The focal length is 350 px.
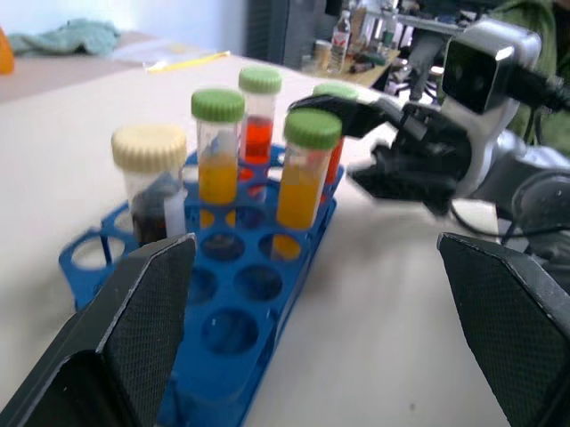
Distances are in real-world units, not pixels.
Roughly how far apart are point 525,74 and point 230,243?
0.204m

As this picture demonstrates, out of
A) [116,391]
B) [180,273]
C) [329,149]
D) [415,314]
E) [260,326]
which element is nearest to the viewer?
[116,391]

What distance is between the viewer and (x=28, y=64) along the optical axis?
57.7cm

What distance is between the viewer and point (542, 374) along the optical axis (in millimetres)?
62

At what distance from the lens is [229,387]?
0.492ft

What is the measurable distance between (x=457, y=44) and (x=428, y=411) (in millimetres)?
223

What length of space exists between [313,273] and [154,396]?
8.21 inches

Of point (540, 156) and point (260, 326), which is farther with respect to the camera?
point (540, 156)

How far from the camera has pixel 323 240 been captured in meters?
0.307

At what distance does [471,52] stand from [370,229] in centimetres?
16.7

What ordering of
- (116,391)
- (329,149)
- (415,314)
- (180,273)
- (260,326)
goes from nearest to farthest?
(116,391), (180,273), (260,326), (329,149), (415,314)

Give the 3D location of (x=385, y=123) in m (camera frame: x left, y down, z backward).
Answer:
(-0.074, -0.068, -0.258)

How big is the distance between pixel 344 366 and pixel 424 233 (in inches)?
6.84

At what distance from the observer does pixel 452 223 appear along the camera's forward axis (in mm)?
357

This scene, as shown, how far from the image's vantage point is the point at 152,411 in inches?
2.78

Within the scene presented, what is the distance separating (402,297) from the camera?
10.48 inches

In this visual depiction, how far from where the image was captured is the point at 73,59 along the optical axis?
0.630 metres

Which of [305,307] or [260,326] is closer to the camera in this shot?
[260,326]

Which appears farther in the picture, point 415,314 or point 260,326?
point 415,314

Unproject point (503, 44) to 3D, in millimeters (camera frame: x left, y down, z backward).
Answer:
(-127, -100, -201)

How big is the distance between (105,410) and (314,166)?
0.176 m

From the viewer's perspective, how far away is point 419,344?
233 mm

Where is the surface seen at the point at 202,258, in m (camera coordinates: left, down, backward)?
(0.049, 0.026, -0.211)
